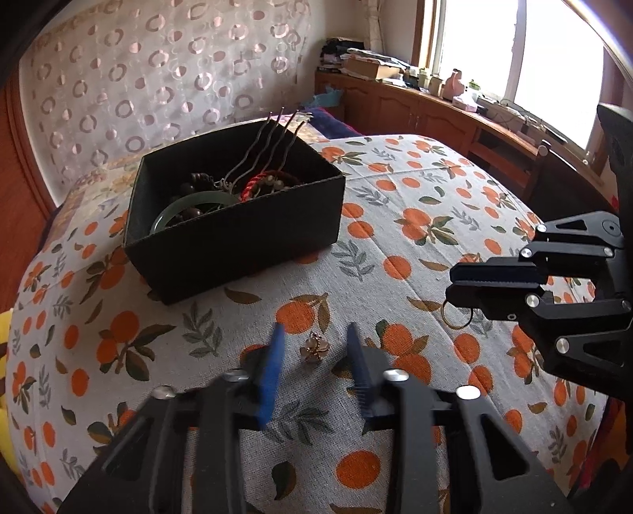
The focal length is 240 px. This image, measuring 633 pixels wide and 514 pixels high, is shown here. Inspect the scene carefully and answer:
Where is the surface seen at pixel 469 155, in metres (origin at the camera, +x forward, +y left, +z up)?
(1.009, -0.820, 0.611)

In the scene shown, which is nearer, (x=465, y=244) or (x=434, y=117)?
(x=465, y=244)

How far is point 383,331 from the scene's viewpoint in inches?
5.31

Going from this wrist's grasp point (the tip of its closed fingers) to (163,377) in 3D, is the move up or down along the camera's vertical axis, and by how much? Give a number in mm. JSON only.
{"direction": "down", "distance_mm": 27}

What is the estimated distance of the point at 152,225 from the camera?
0.146 m

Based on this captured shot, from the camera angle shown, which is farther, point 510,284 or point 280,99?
point 280,99

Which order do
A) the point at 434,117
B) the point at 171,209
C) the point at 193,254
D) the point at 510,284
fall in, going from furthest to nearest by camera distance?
the point at 434,117 → the point at 171,209 → the point at 193,254 → the point at 510,284

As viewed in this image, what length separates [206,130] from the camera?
160.1 centimetres

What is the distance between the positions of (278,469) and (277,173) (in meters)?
0.186

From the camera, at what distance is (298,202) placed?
12.8 cm

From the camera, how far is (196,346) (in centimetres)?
12.3

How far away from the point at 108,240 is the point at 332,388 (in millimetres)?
235

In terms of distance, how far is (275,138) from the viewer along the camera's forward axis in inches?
7.32

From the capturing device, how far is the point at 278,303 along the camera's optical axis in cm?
14.4

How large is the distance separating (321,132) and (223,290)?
1.139 metres

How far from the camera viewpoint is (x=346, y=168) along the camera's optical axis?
0.822 feet

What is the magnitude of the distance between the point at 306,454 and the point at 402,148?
1.183ft

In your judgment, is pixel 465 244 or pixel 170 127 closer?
pixel 465 244

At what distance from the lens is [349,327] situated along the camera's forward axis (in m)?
0.123

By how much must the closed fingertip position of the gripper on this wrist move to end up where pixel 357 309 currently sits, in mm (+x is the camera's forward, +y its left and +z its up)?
(13, -25, 10)

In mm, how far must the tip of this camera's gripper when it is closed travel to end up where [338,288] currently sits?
35

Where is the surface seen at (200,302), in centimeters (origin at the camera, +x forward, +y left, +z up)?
(14.0, 7.3, -2.1)

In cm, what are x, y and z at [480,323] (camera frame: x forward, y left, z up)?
(13.7, -11.4, -3.8)

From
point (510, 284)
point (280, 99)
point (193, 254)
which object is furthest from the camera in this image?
point (280, 99)

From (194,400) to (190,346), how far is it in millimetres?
65

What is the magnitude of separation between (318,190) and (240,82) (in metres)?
2.026

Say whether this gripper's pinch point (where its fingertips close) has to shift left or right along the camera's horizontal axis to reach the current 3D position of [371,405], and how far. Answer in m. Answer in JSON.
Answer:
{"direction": "right", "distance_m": 0.018}
